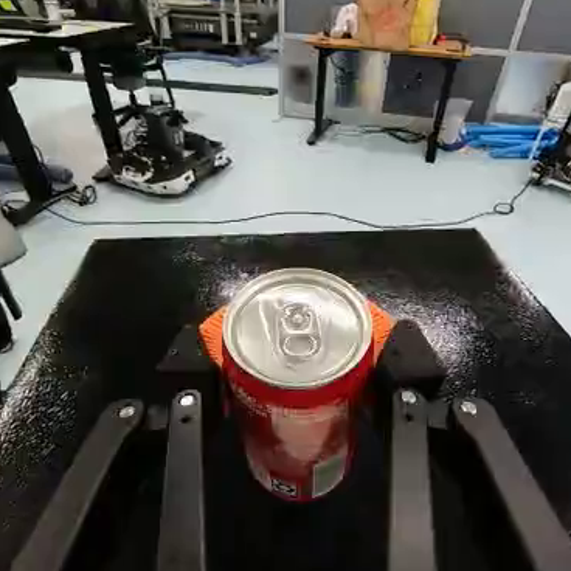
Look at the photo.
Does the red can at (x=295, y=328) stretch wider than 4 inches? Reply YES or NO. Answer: NO
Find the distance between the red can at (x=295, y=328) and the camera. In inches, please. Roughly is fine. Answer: 5
